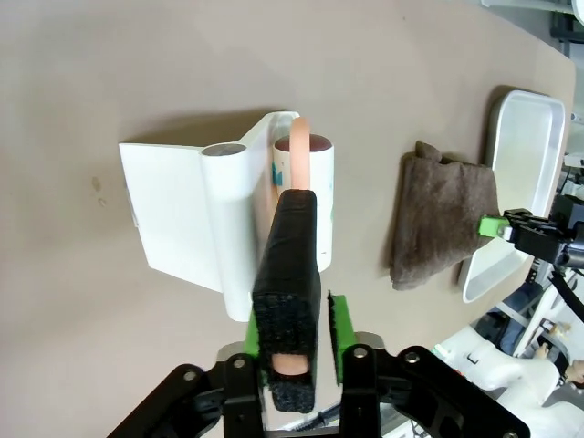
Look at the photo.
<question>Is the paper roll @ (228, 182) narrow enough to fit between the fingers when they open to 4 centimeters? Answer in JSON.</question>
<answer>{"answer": true}</answer>
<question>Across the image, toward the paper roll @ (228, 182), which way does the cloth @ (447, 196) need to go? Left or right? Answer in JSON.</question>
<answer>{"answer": "left"}</answer>
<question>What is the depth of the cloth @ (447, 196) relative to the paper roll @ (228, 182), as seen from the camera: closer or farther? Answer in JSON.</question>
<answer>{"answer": "farther"}</answer>
